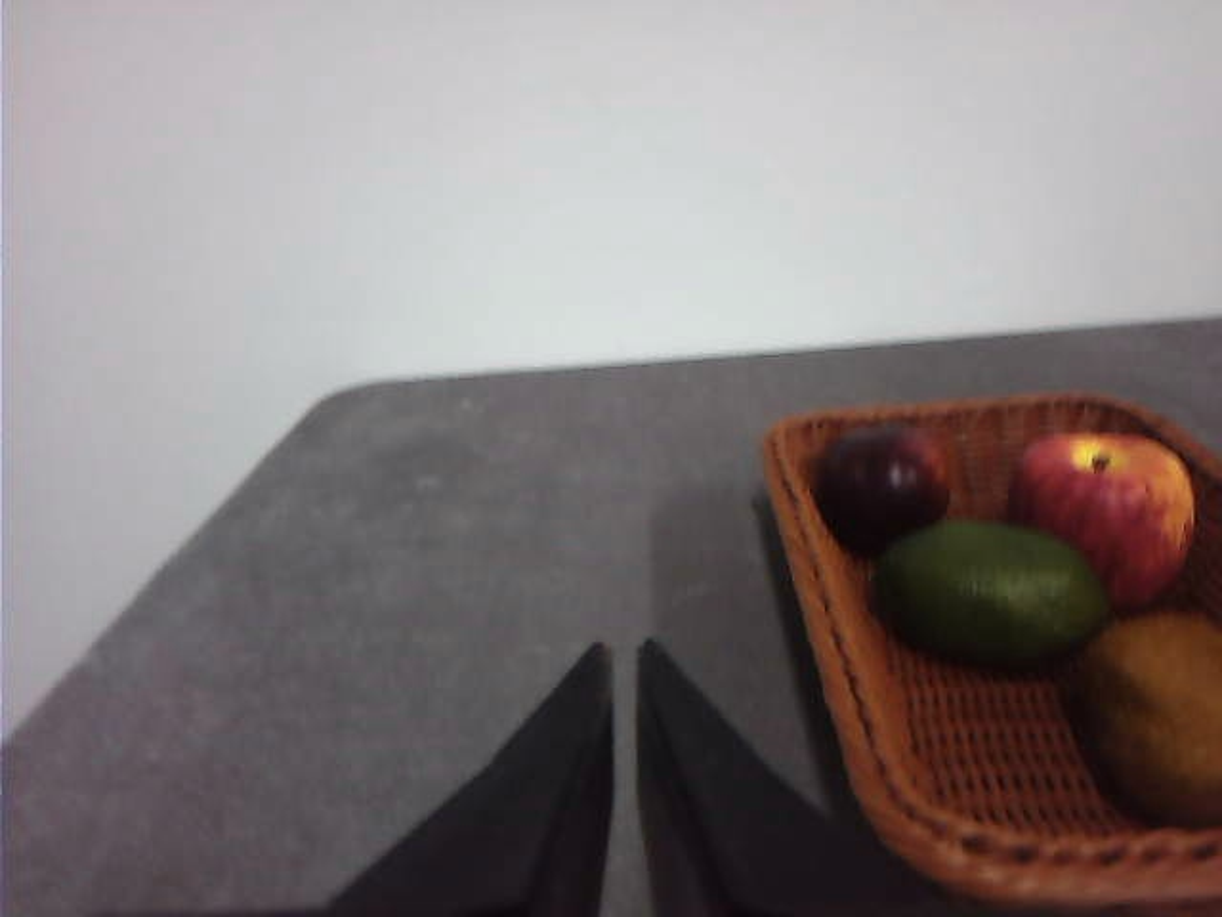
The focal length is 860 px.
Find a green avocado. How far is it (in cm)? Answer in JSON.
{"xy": [986, 593], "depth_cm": 31.7}
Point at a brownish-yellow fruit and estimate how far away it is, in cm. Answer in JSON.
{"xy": [1148, 682], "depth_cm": 26.5}
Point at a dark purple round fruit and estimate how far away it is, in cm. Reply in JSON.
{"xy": [881, 478], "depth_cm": 39.7}
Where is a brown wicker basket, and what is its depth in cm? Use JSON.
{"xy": [969, 774], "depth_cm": 29.5}
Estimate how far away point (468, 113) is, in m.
0.67
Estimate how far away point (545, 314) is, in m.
0.73
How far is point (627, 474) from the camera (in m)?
0.56
